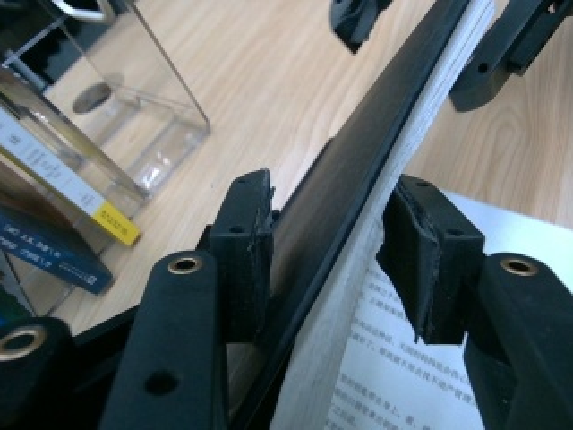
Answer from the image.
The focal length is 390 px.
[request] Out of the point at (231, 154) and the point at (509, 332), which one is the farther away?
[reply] the point at (231, 154)
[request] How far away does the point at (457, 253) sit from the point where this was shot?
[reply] about 7.4 cm
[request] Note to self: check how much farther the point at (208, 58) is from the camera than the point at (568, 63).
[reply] about 14.1 cm
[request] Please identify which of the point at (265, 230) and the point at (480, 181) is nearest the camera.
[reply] the point at (265, 230)
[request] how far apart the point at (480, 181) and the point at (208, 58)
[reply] about 29.3 cm
